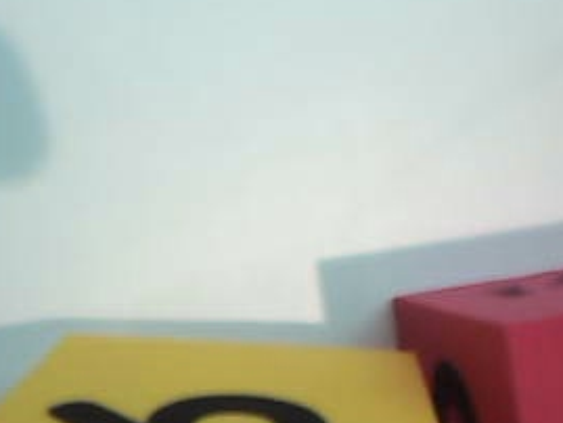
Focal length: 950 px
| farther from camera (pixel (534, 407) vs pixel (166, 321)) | Pixel (166, 321). |
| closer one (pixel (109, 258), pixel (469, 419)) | Pixel (469, 419). |
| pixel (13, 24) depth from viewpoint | 14.7 cm. |
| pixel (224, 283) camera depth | 15.1 cm. |
